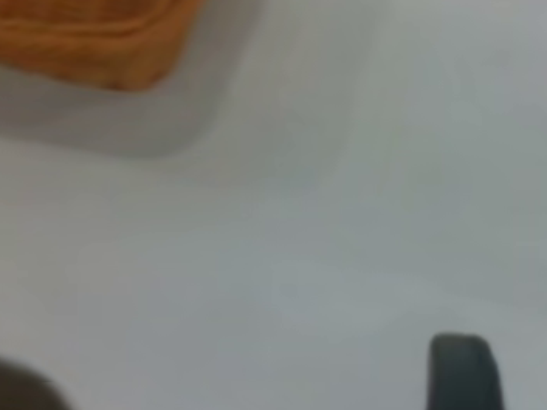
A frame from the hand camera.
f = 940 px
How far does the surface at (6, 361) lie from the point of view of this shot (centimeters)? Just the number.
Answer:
41.6
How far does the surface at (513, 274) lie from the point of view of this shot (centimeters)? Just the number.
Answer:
43.1
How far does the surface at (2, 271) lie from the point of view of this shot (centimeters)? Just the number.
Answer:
43.2
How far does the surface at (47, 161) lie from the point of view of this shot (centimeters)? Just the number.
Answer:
45.2
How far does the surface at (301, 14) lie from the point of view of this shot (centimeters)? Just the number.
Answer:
48.5
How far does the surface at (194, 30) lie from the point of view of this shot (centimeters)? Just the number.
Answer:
48.1
